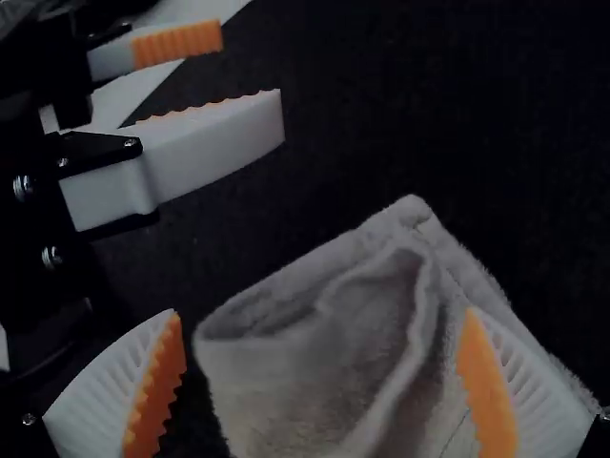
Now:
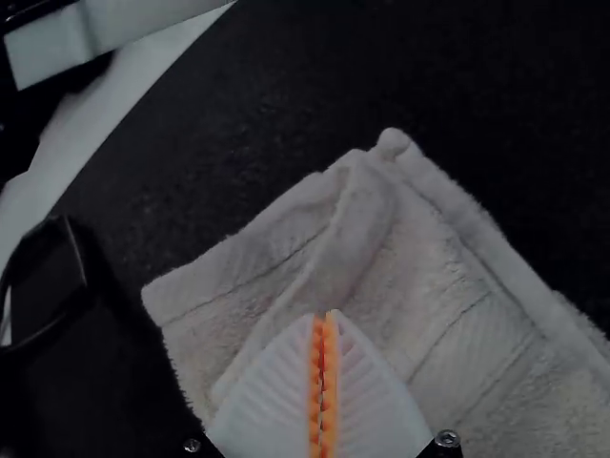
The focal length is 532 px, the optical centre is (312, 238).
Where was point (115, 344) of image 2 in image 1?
hidden
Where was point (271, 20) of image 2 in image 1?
[270, 42]
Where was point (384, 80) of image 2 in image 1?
[389, 125]
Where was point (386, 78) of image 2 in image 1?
[391, 124]
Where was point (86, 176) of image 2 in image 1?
hidden
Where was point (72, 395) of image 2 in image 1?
hidden
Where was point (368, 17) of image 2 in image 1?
[372, 53]
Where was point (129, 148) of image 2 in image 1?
hidden
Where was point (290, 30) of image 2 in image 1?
[290, 56]
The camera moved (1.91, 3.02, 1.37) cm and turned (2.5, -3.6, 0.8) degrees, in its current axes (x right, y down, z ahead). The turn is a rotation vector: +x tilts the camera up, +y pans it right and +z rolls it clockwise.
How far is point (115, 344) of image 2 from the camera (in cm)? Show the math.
Same point in image 1: hidden, so can't triangulate
Depth by eye ≈ 28.6 cm
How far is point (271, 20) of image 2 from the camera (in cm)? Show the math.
Same point in image 1: (270, 42)
Lens distortion: too large to triangulate
Depth by eye ≈ 33.4 cm
